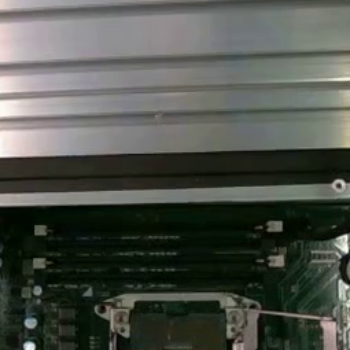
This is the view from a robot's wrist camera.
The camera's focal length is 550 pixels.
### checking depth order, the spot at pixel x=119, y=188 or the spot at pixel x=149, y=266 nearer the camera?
spot at pixel x=119, y=188

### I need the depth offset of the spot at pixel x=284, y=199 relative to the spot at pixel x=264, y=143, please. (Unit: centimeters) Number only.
-18.1

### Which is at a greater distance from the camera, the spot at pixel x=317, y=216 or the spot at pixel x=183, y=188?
spot at pixel x=317, y=216

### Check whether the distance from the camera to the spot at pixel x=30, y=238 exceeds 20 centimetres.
Yes.

